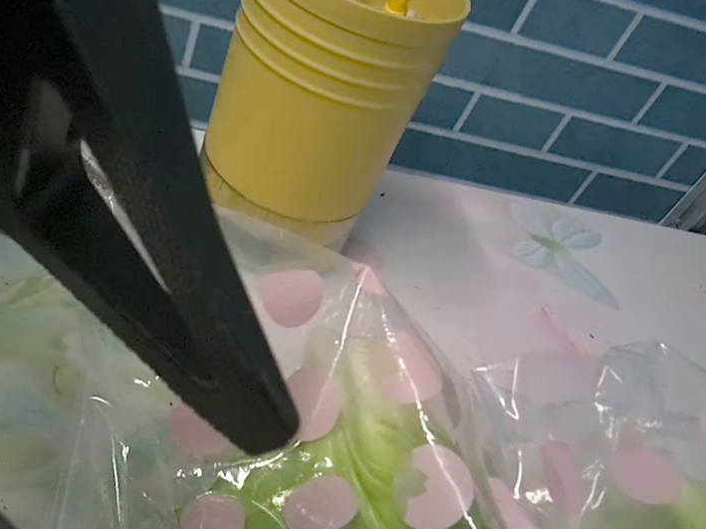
farther from viewpoint the point at (161, 45) vs the point at (28, 419) - the point at (28, 419)
farther from viewpoint the point at (27, 9) vs the point at (509, 7) - the point at (509, 7)
farther from viewpoint the point at (37, 66) vs the point at (55, 410) - the point at (55, 410)
the point at (378, 88) depth - 38.9 centimeters
range the point at (378, 88) to the point at (509, 7) - 28.0 centimeters
